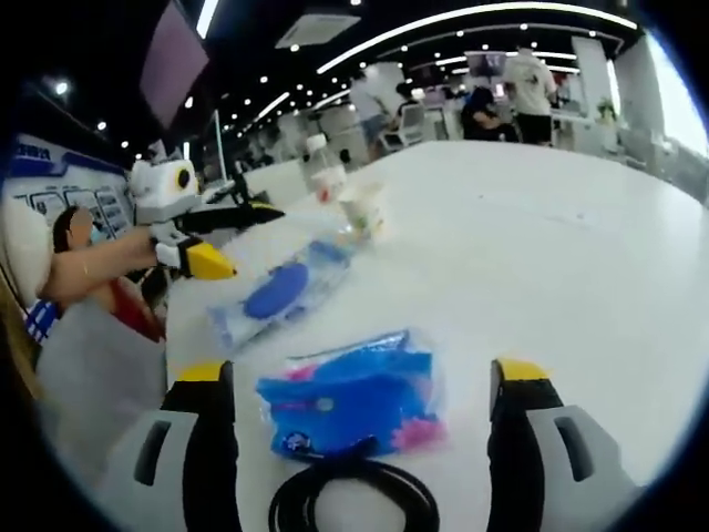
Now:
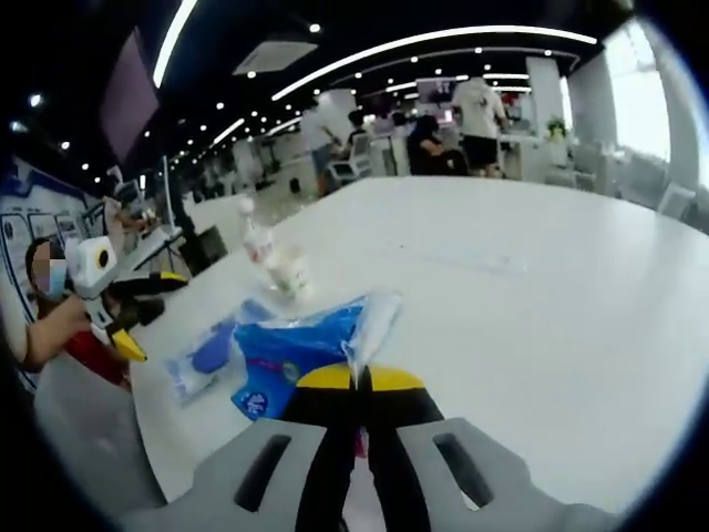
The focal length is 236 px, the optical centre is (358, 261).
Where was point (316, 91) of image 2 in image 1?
[362, 64]
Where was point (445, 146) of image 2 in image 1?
[499, 120]
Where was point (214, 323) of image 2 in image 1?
[273, 266]
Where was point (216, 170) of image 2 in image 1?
[262, 143]
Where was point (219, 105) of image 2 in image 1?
[263, 79]
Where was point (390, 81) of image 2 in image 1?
[437, 55]
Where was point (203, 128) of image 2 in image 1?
[247, 102]
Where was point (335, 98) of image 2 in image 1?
[382, 70]
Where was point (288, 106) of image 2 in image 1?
[334, 79]
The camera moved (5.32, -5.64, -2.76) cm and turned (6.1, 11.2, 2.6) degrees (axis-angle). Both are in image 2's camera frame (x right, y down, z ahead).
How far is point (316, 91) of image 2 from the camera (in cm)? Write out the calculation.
Match in image 1: (362, 64)
Lens distortion: too large to triangulate
Depth ≈ 401.6 cm
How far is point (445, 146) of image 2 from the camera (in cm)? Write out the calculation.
Match in image 1: (499, 120)
Lens distortion: too large to triangulate
Depth ≈ 211.4 cm
